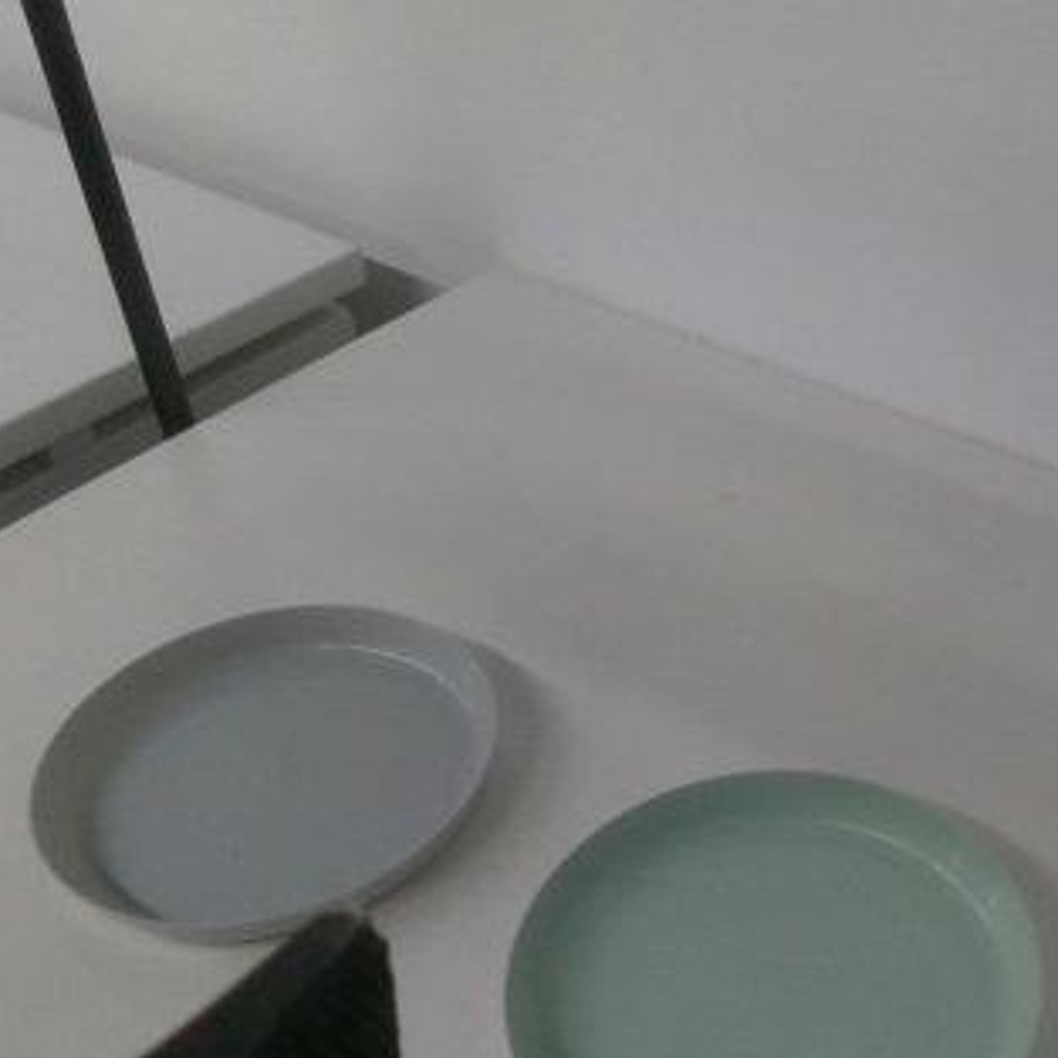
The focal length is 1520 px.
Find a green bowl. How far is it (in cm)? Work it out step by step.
Position in the image: (775, 981)
Edges: (505, 993), (1046, 993)
Size in the image = 1046 - 505 = 541 px
Real size ≈ 18.5 cm
Distance from the camera = focal length × real size / size in the image = 1520 × 18.5 / 541 = 52.0 cm
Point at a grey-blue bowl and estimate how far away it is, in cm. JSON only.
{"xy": [275, 762], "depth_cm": 64.6}
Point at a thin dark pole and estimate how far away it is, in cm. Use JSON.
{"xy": [106, 204], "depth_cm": 79.9}
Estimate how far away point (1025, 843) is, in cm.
58.7
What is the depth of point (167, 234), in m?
1.069
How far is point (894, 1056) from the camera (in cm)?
51.2
